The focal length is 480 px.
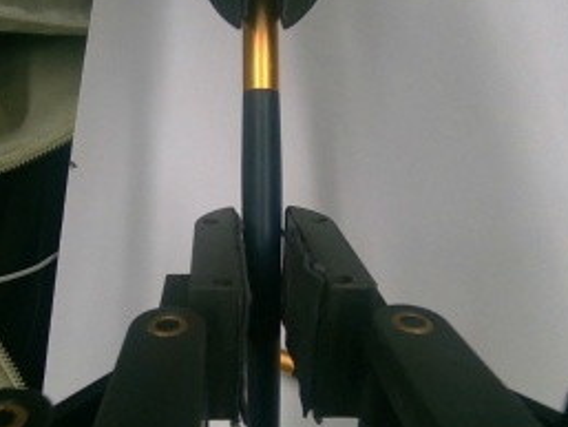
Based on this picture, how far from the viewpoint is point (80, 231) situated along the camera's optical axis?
179mm

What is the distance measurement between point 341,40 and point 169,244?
120mm

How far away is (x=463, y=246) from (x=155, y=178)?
120 mm

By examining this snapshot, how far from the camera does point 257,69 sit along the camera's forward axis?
9.1 centimetres

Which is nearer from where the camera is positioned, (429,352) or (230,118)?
(429,352)

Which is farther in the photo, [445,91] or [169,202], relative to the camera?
[445,91]

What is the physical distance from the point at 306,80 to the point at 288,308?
143 mm

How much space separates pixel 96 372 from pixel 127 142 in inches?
3.64

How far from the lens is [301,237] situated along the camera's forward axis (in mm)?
92

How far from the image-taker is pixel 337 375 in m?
0.08

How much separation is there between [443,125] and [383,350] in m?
0.16

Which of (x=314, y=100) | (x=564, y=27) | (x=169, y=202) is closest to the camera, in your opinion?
(x=169, y=202)

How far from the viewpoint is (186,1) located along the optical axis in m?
0.23

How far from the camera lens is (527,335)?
0.577 ft

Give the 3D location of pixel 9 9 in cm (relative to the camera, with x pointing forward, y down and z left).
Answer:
(22.8, -10.4, 13.9)

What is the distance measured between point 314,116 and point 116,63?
9.3 centimetres

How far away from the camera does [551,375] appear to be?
17.1 cm

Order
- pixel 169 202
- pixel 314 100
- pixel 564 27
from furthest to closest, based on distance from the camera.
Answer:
pixel 564 27 → pixel 314 100 → pixel 169 202

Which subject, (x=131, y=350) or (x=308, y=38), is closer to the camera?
(x=131, y=350)

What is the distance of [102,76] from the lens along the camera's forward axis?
0.21 meters

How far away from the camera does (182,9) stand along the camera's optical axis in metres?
0.22

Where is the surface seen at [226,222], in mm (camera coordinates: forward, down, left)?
(97, 2, 12)

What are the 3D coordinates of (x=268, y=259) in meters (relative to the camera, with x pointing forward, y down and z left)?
(0.095, 0.009, 0.003)
